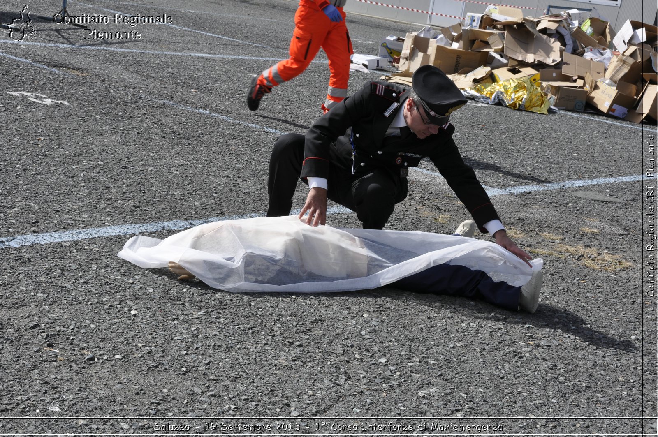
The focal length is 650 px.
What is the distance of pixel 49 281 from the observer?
2977 mm

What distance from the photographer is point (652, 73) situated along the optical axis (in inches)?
400

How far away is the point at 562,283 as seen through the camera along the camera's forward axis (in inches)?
151

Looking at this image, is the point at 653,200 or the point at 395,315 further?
the point at 653,200

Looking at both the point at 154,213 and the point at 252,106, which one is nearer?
the point at 154,213

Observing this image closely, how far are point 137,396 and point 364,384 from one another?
847 millimetres

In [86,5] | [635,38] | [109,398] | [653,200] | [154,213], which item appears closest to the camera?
[109,398]

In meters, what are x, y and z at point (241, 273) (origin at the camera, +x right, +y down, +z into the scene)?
(-0.42, 0.26, 3.13)

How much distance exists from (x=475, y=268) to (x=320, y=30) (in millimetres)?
3618

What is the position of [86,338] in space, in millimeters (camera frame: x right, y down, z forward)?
(-958, 474, 2588)

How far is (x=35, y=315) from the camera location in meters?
2.69

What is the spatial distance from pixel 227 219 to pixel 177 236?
34.2 inches

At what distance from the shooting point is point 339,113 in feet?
11.5

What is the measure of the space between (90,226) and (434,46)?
8254 mm

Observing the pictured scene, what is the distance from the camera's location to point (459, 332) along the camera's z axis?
9.98 feet

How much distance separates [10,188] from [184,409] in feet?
7.98

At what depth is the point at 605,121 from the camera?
383 inches

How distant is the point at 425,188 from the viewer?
5422 millimetres

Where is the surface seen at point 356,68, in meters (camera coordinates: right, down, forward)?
(0.47, -2.61, 11.35)

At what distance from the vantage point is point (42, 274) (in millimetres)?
3029

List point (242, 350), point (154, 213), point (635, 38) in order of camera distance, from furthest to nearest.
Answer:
point (635, 38)
point (154, 213)
point (242, 350)

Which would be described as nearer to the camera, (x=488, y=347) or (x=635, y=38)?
(x=488, y=347)

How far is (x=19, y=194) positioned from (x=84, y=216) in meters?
0.48
